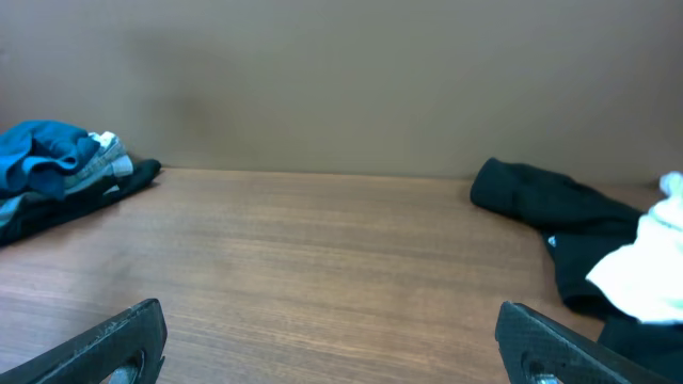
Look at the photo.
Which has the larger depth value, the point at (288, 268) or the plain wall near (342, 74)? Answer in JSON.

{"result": "plain wall near (342, 74)"}

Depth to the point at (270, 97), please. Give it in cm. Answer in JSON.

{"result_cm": 61.1}

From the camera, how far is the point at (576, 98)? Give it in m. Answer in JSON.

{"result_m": 0.507}

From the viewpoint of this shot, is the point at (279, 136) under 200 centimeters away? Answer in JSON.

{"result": true}

